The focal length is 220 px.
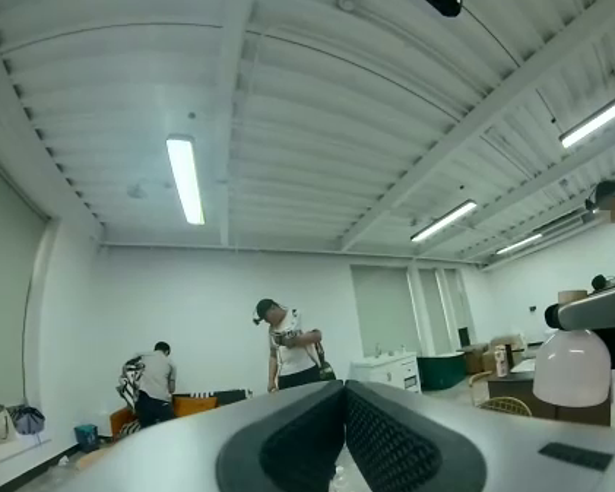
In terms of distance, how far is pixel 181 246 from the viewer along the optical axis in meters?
3.18

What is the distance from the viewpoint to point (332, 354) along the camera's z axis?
3.27 m

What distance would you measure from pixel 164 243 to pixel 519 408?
13.654 feet

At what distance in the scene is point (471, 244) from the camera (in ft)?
14.03

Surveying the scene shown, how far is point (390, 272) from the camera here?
14.204 ft

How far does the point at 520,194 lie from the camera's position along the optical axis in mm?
2444

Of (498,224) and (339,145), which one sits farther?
(498,224)

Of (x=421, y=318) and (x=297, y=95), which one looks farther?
(x=421, y=318)

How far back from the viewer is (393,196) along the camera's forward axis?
8.510ft

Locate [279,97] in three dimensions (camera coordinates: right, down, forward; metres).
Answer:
(-0.236, -1.140, 1.565)

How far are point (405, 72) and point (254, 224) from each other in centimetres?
265.4

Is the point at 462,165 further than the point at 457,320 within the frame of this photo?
No

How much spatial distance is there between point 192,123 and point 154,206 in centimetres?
147.6

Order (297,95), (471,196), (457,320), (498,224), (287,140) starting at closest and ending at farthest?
1. (297,95)
2. (287,140)
3. (471,196)
4. (498,224)
5. (457,320)

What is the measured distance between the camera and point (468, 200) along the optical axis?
2374 millimetres

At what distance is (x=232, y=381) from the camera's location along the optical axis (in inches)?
107.65

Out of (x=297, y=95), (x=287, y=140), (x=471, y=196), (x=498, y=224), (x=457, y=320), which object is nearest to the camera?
(x=297, y=95)

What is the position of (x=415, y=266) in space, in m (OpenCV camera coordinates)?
(2.363, 0.423, 4.463)

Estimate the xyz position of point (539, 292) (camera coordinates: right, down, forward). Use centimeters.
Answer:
(547.5, 98.3, 347.9)

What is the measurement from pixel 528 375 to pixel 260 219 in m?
3.40

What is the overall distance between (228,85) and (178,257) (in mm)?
2686

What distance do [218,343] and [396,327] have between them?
3150 millimetres

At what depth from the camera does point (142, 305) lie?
108.75 inches
